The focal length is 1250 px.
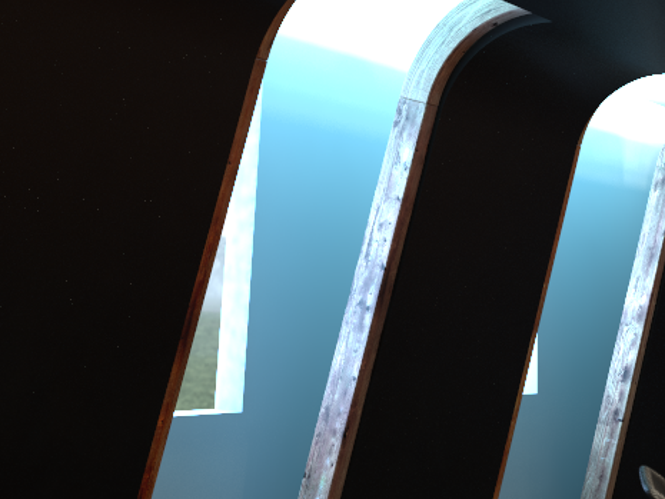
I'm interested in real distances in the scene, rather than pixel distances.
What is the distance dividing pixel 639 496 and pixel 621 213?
2428mm

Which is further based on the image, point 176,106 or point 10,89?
point 176,106

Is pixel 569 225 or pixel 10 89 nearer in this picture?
pixel 10 89

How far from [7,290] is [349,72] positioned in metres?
3.64

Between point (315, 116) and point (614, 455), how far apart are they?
3460 millimetres

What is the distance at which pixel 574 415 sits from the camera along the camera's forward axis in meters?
10.3

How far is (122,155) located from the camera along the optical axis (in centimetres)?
492

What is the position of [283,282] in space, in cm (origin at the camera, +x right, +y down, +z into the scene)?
(-28, 18, 741)

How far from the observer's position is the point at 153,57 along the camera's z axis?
16.1ft

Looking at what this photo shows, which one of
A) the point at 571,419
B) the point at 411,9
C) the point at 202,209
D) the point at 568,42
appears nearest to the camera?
the point at 202,209

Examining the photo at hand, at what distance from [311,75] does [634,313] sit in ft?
10.5

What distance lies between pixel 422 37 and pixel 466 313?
2.22m

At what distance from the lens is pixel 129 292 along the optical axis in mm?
5173

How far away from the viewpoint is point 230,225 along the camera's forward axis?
23.9 feet

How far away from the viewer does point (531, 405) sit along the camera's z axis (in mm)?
9710

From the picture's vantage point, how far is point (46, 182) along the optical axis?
469cm

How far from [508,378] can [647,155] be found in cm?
445

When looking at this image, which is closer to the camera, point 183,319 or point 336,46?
point 183,319

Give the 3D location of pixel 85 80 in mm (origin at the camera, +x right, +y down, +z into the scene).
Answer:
(-922, -616, 4675)

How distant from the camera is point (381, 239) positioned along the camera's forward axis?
657 cm

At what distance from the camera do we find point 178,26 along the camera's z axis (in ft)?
16.2

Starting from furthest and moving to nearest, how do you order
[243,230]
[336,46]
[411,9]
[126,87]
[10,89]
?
[411,9] > [336,46] > [243,230] > [126,87] > [10,89]

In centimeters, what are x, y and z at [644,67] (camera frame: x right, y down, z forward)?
(181, -103, 723)
